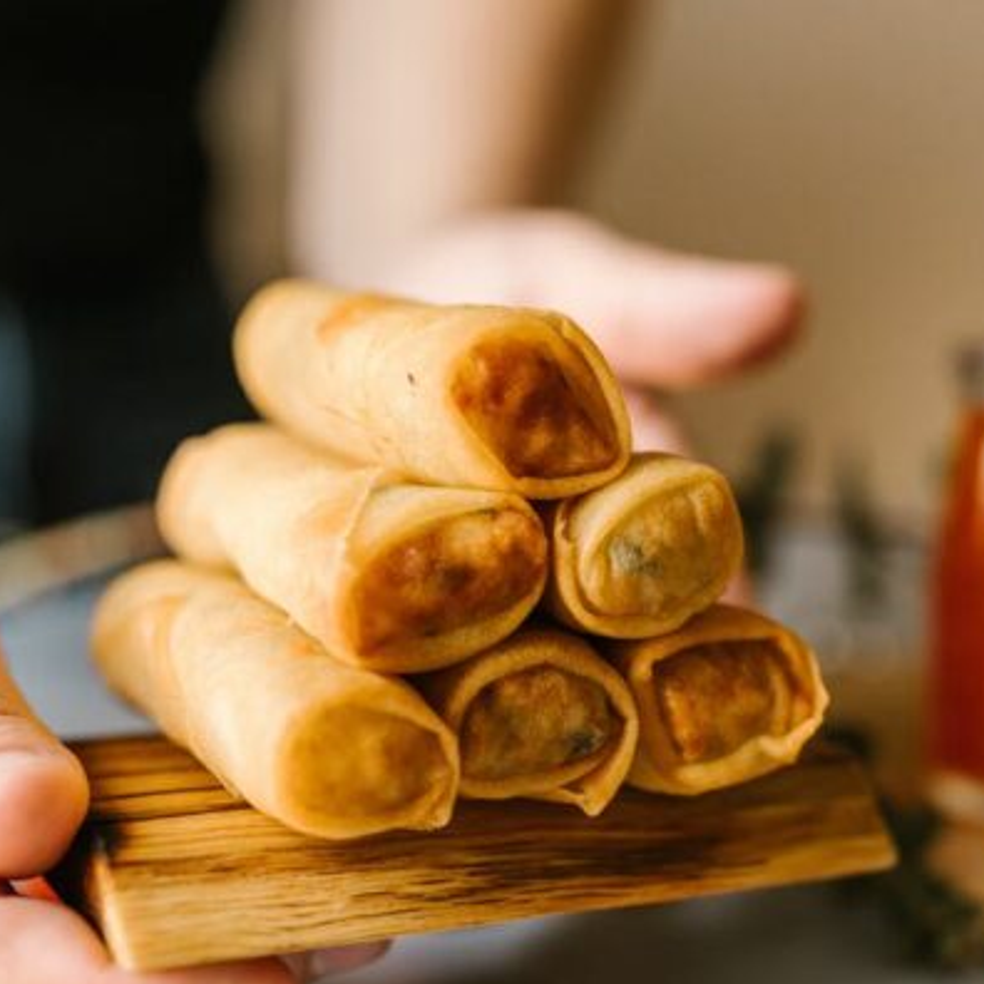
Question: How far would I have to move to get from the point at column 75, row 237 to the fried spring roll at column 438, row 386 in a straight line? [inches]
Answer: 15.9 in

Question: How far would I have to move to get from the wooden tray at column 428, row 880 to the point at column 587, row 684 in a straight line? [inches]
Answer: 1.6 in

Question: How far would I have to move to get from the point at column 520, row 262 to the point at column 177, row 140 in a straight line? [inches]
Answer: 9.5 in

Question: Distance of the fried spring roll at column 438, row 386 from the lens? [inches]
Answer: 16.9 in

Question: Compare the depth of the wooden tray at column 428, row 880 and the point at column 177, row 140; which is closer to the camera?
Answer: The wooden tray at column 428, row 880

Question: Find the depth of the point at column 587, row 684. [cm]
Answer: 44.1 cm

